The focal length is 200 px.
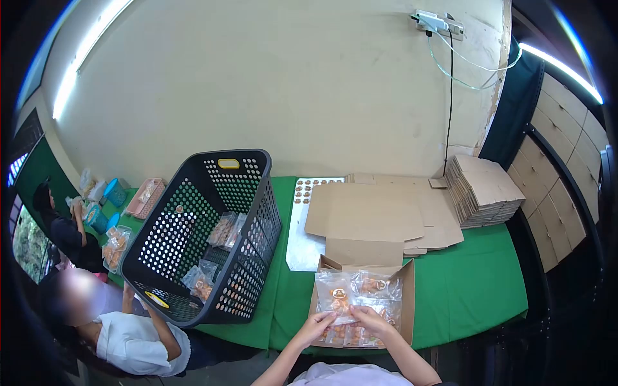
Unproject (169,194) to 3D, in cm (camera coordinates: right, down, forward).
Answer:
(-55.8, -0.7, 62.2)

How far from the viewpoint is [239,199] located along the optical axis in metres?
0.820

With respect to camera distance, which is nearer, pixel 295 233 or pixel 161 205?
pixel 161 205

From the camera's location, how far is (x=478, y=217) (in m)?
0.669

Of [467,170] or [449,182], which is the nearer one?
[467,170]

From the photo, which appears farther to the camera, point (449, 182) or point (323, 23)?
point (449, 182)

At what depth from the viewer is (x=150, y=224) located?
0.527m

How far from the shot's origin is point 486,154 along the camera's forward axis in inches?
29.71

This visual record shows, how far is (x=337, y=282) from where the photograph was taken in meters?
0.511

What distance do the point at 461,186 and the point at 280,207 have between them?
0.876 meters

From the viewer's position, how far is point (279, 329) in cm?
55.1

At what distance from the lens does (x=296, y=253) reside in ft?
2.470

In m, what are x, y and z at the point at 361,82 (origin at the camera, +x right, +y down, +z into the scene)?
(0.181, -0.421, 0.625)

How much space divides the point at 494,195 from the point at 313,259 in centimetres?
86.7

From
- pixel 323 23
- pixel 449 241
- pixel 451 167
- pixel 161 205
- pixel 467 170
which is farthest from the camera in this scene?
pixel 451 167

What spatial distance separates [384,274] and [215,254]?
72.9cm

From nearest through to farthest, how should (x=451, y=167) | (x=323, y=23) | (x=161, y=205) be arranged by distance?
(x=323, y=23), (x=161, y=205), (x=451, y=167)

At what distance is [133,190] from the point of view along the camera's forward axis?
1.285 meters

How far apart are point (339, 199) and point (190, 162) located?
0.650 meters

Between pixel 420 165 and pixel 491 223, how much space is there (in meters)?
0.539

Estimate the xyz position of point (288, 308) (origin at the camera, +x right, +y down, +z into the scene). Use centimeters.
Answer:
(-8.3, 39.5, 60.7)

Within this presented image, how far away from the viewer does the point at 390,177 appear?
0.934 metres

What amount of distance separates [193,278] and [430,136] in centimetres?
119.6
